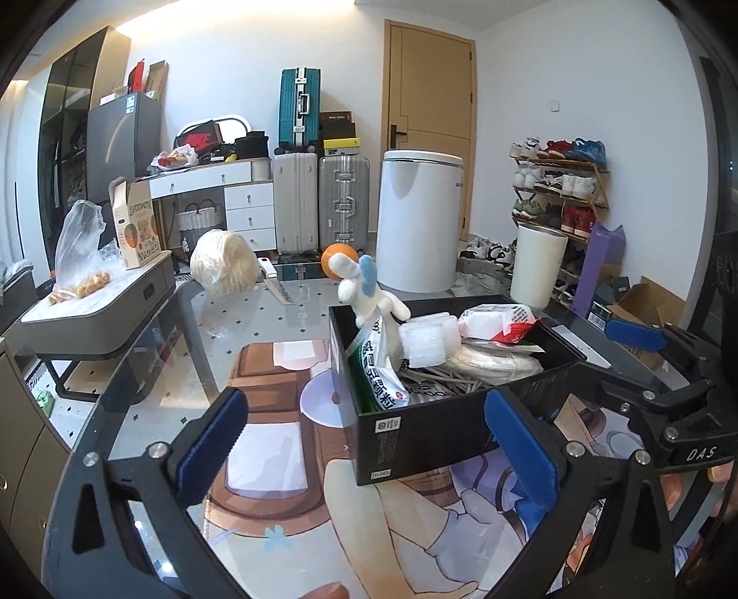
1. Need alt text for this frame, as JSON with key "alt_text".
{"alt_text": "Fisheye view of a room with a black box of assorted items on a glass table, with suitcases, a door and a shoe rack in the background"}
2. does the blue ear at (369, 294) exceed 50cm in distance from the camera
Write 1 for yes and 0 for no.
0
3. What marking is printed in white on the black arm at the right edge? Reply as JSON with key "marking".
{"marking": "DAS"}
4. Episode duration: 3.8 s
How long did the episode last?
The episode lasted 3.8 s.
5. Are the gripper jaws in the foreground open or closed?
The gripper jaws are open.
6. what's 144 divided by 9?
16
